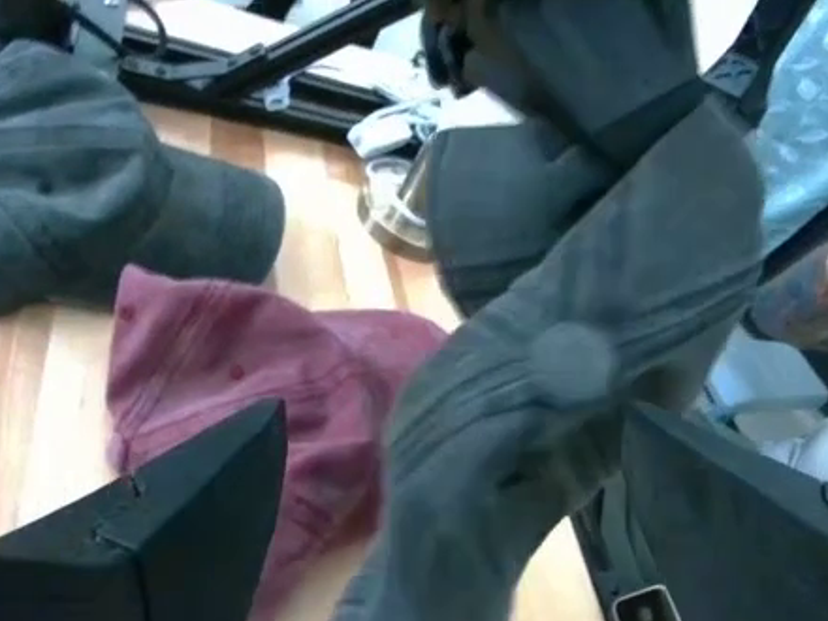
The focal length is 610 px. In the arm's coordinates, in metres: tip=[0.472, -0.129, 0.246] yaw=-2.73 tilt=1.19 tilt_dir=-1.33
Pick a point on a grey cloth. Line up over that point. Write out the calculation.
Grey cloth: at (603, 334)
Where the gripper would land: (429, 470)
Gap right in the picture ~ 0.030 m
Gap up in the picture ~ 0.025 m
Picture right, in the arm's axes = (cos(yaw), sin(yaw)) = (cos(-2.73), sin(-2.73)) = (-0.916, -0.400)
Picture up, in the arm's axes = (-sin(yaw), cos(yaw)) = (0.400, -0.916)
Move = gap right * picture right + gap up * picture up = 0.030 * (-0.916, -0.400) + 0.025 * (0.400, -0.916) = (-0.017, -0.035) m
Target = tip + move = (0.472, -0.129) + (-0.017, -0.035) = (0.455, -0.164) m
Distance to move = sqrt((-0.017)**2 + (-0.035)**2) = 0.039 m
Lined up to begin with (within 0.02 m)? 0.039 >= 0.02, so no
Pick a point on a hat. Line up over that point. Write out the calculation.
Hat: at (66, 198)
Where the gripper would land: (429, 470)
Gap right in the picture ~ -0.148 m
Gap up in the picture ~ 0.236 m
Picture right, in the arm's axes = (cos(yaw), sin(yaw)) = (cos(-2.73), sin(-2.73)) = (-0.916, -0.400)
Picture up, in the arm's axes = (-sin(yaw), cos(yaw)) = (0.400, -0.916)
Move = gap right * picture right + gap up * picture up = -0.148 * (-0.916, -0.400) + 0.236 * (0.400, -0.916) = (0.230, -0.157) m
Target = tip + move = (0.472, -0.129) + (0.230, -0.157) = (0.702, -0.286) m
Distance to move = sqrt(0.230**2 + (-0.157)**2) = 0.278 m
Lined up to begin with (within 0.02 m)? 0.278 >= 0.02, so no
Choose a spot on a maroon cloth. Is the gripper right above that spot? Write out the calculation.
Maroon cloth: at (221, 347)
Where the gripper would land: (429, 470)
Gap right in the picture ~ -0.043 m
Gap up in the picture ~ 0.163 m
Picture right, in the arm's axes = (cos(yaw), sin(yaw)) = (cos(-2.73), sin(-2.73)) = (-0.916, -0.400)
Picture up, in the arm's axes = (-sin(yaw), cos(yaw)) = (0.400, -0.916)
Move = gap right * picture right + gap up * picture up = -0.043 * (-0.916, -0.400) + 0.163 * (0.400, -0.916) = (0.105, -0.132) m
Target = tip + move = (0.472, -0.129) + (0.105, -0.132) = (0.577, -0.261) m
Distance to move = sqrt(0.105**2 + (-0.132)**2) = 0.169 m
Lined up (within 0.02 m)? 0.169 >= 0.02, so no
